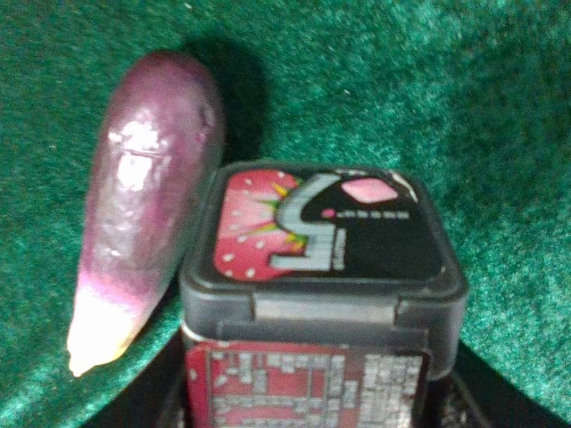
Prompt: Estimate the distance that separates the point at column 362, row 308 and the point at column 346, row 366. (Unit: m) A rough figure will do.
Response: approximately 0.01 meters

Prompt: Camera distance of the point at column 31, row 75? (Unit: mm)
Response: approximately 220 millimeters

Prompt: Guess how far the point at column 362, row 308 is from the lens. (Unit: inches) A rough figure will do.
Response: approximately 3 inches

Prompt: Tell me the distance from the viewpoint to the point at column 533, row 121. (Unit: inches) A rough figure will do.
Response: approximately 9 inches

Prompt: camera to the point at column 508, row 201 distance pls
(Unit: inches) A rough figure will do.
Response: approximately 9 inches

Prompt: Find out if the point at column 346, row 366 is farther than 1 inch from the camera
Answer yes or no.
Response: yes

